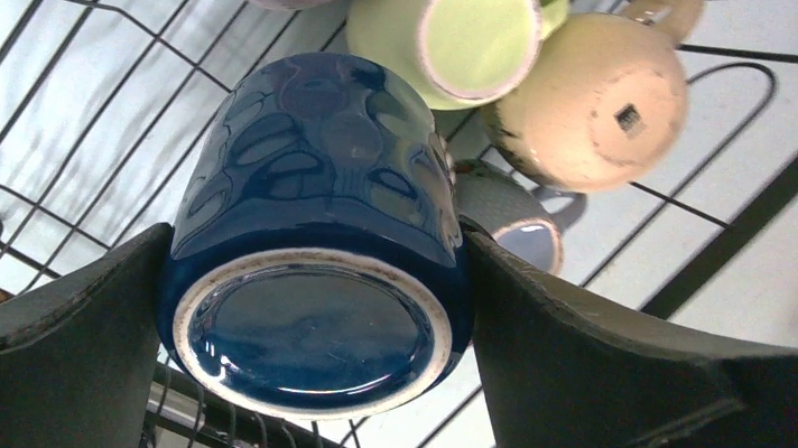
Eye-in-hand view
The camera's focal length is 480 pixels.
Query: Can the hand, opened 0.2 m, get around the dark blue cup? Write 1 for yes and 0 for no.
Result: 1
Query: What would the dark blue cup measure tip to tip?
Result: 0.107 m.
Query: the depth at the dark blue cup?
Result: 0.113 m.
